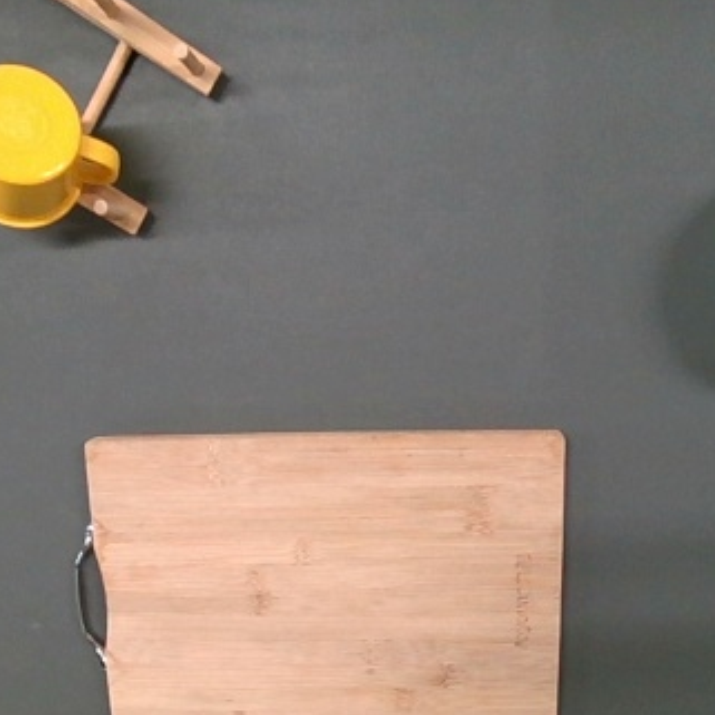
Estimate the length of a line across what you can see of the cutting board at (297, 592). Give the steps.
Physical span ≈ 32.7 cm
Edges: (105, 592), (560, 592)
Apparent span = 560 - 105 = 455 px
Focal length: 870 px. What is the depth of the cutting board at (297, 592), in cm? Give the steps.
Depth = focal length × physical span / apparent span = 870 × 32.7 / 455 = 62.5 cm
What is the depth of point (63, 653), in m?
0.654
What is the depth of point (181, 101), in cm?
56.5
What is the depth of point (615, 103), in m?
0.548
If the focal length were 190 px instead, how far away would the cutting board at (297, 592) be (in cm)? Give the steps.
Depth = focal length × physical span / apparent span = 190 × 32.7 / 455 = 13.7 cm
